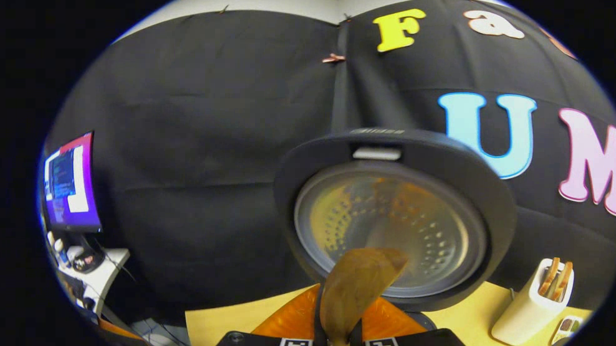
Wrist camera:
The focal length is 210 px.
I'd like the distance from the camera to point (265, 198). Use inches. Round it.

37 inches

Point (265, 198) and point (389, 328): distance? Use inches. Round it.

36 inches

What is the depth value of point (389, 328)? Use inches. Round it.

2 inches

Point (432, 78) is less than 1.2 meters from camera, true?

yes

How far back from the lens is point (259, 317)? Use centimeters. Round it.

35 centimeters

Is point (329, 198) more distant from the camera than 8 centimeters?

yes

